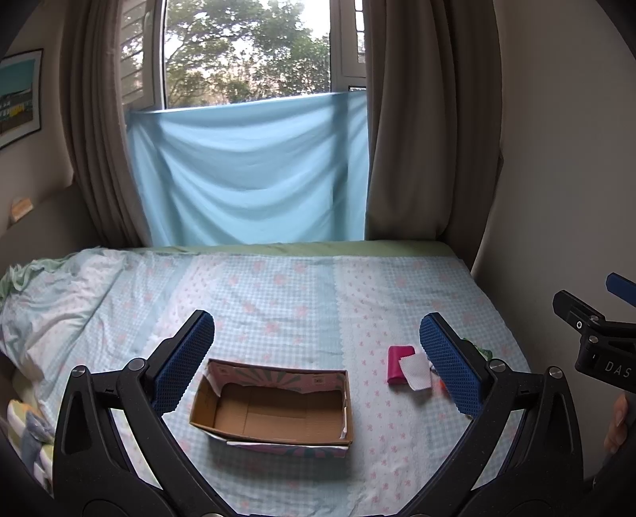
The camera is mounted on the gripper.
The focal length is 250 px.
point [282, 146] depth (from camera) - 104 centimeters
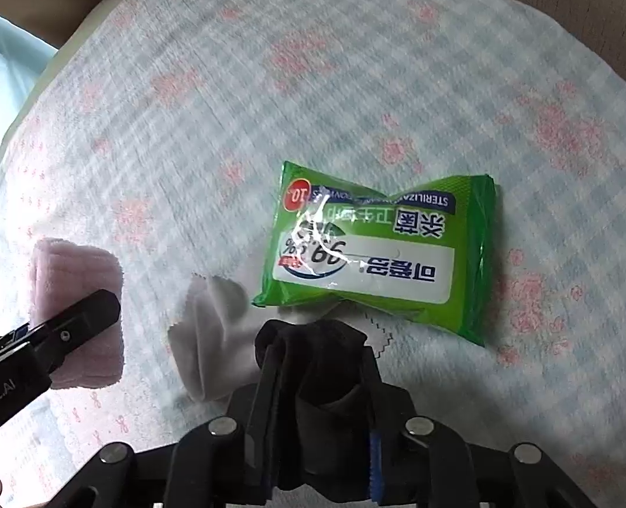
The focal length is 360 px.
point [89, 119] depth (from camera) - 31 centimeters
